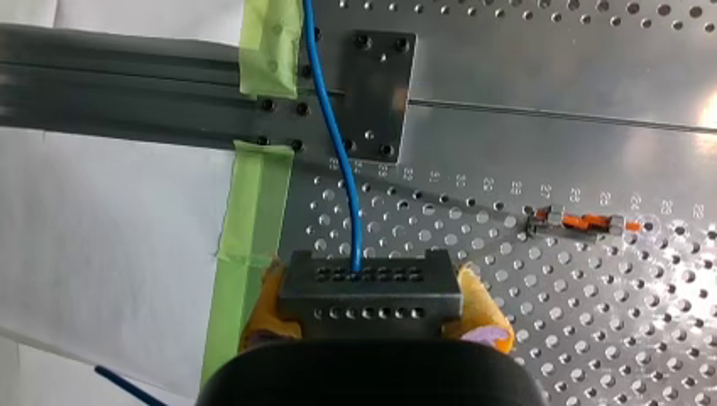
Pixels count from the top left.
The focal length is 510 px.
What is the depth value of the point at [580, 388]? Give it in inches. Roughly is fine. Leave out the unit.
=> 14
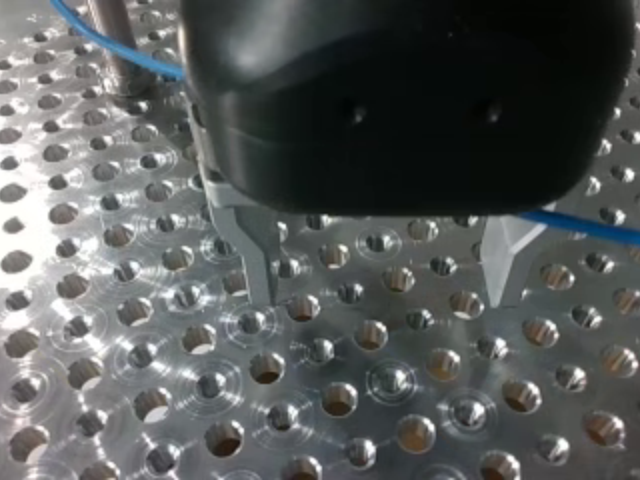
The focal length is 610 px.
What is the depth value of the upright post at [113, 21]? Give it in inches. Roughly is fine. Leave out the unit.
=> 8
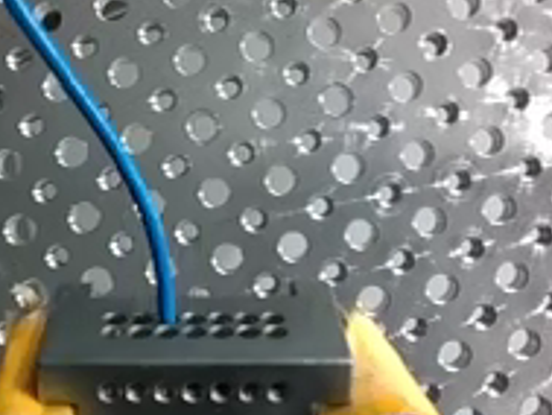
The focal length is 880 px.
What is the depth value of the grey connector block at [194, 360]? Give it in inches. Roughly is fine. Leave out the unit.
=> 4
